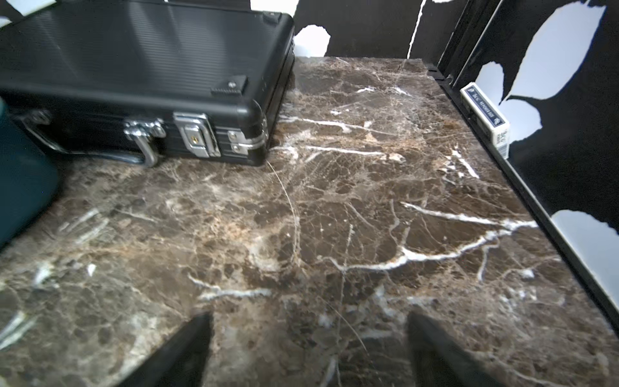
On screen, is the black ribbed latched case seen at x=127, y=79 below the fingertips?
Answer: No
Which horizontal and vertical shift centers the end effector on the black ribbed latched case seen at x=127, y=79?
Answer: Left by 14.8 centimeters, up by 9.0 centimeters
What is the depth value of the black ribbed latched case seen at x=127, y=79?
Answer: 17.7 centimeters
